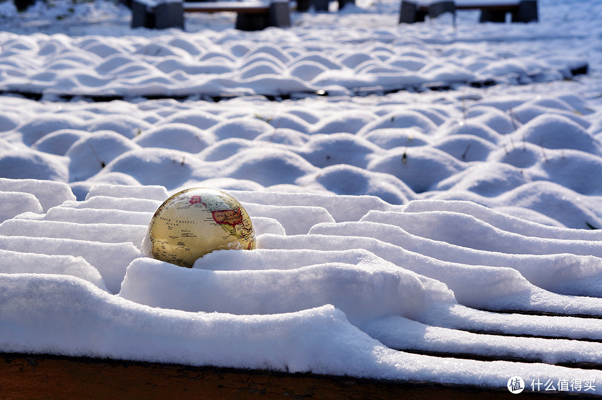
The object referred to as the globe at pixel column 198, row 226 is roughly 11.2 cm long.
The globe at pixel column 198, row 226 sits 71.2 cm from the camera.
